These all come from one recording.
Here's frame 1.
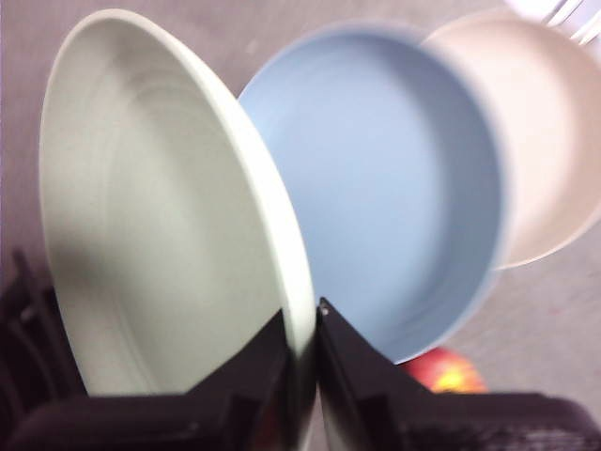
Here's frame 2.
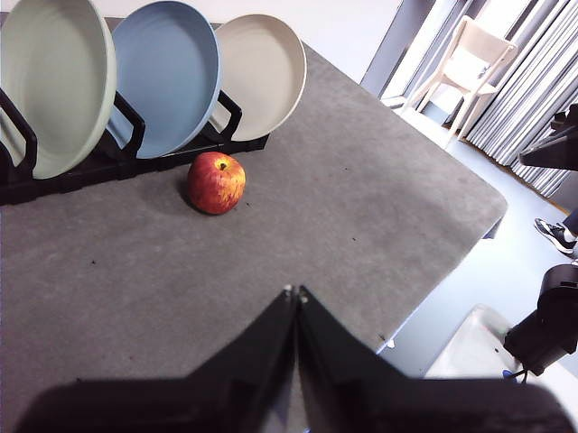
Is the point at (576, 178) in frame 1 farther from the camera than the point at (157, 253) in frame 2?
no
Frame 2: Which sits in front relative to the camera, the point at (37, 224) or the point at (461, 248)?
point at (37, 224)
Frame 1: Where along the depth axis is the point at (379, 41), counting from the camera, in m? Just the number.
0.245
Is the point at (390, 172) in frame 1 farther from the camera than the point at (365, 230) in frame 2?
no
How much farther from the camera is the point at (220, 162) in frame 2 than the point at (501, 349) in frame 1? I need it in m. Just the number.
0.125
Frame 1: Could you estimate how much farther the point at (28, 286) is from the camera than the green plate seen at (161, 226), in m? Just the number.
0.042
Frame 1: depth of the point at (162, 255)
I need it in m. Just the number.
0.189
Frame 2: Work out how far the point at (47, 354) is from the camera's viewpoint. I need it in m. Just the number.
0.337
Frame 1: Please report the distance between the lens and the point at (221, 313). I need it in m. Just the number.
0.171
